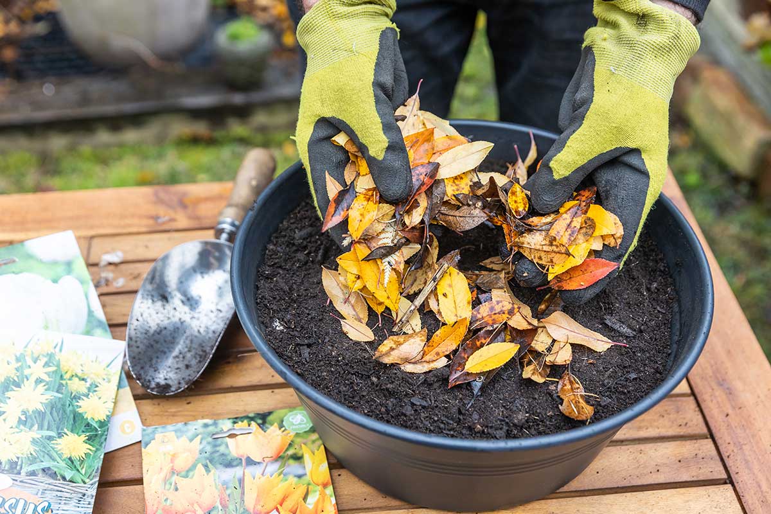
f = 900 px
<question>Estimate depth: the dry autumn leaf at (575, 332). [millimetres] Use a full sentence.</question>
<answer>Seen from the camera, the dry autumn leaf at (575, 332) lies at a depth of 717 millimetres.</answer>
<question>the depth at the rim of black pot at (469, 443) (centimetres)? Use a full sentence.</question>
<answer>Relative to the camera, the rim of black pot at (469, 443) sits at a depth of 62.0 centimetres.</answer>
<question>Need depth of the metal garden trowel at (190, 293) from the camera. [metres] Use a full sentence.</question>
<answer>The z-distance from the camera to the metal garden trowel at (190, 293) is 0.872 metres.</answer>
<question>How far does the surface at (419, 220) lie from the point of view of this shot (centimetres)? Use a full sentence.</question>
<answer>The distance between the lens and the surface at (419, 220) is 71.1 centimetres.</answer>
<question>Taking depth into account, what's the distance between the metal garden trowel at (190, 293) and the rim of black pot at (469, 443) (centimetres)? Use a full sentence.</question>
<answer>The Euclidean distance from the metal garden trowel at (190, 293) to the rim of black pot at (469, 443) measures 36.4 centimetres.</answer>
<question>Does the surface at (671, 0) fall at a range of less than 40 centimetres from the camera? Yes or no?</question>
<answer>no</answer>
